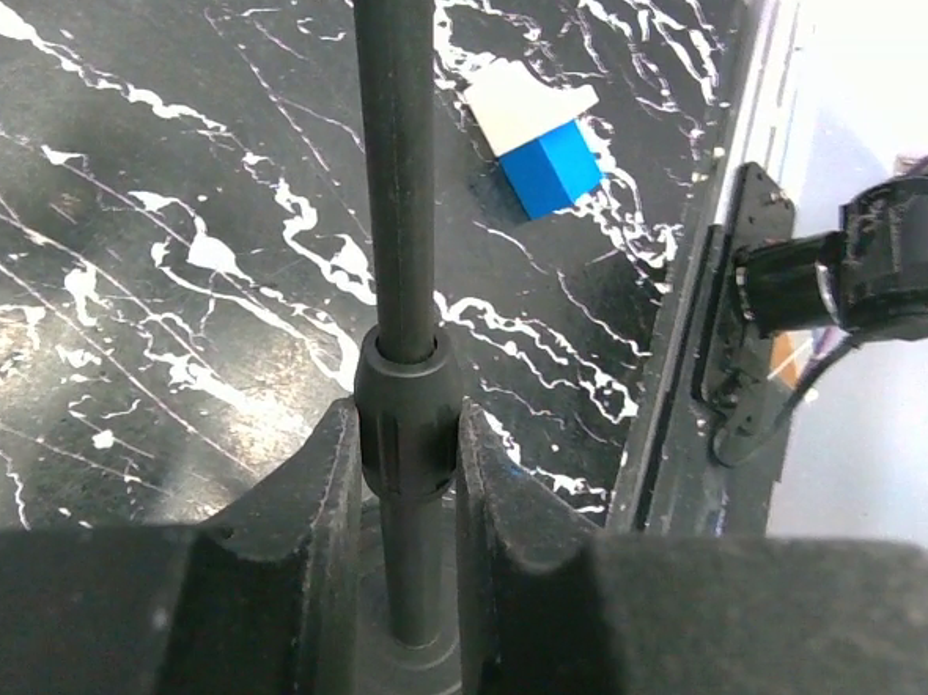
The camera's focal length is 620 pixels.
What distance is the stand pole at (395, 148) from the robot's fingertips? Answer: 72 mm
